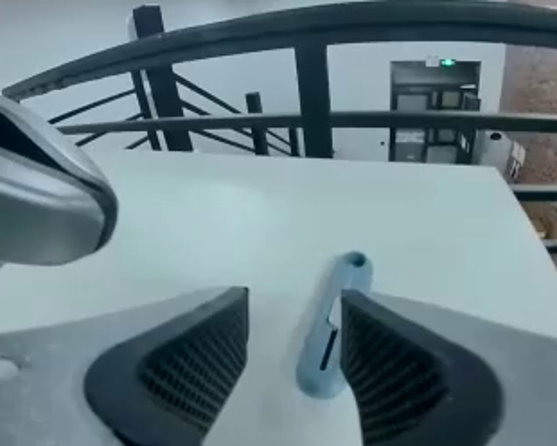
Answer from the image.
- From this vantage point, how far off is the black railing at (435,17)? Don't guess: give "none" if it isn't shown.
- 34.1 centimetres
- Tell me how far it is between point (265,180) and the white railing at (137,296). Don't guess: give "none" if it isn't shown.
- none
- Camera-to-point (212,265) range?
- 24.1 centimetres
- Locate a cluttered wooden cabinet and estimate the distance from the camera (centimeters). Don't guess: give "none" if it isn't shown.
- none
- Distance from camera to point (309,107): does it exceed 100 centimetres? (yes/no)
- no
